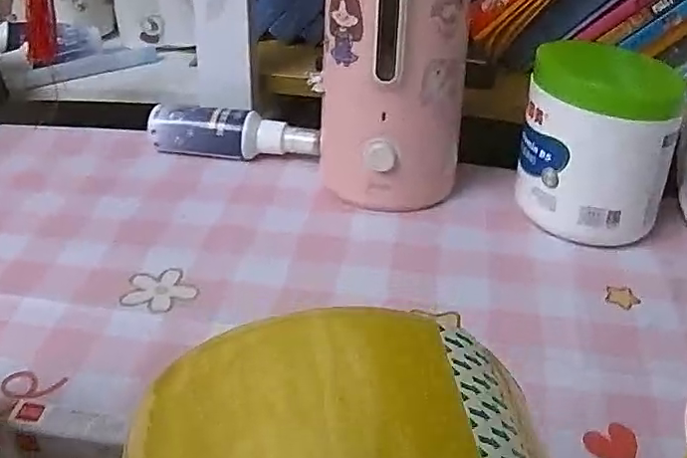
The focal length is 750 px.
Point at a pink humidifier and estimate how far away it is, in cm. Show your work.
Location: (395, 82)
Opposite edges: (324, 61), (464, 70)
Size in pixels = √((464 - 324)² + (70 - 61)²) = 140 px
Real size ≈ 7.8 cm
Depth = focal length × real size / size in pixels = 750 × 7.8 / 140 = 41.8 cm
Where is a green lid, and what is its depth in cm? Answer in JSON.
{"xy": [610, 82], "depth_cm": 36.4}
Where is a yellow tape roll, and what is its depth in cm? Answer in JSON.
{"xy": [343, 457], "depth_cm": 9.5}
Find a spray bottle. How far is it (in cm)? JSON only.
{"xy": [228, 128], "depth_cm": 46.7}
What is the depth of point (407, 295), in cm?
37.2
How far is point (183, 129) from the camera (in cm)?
47.3
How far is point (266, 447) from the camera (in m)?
0.099
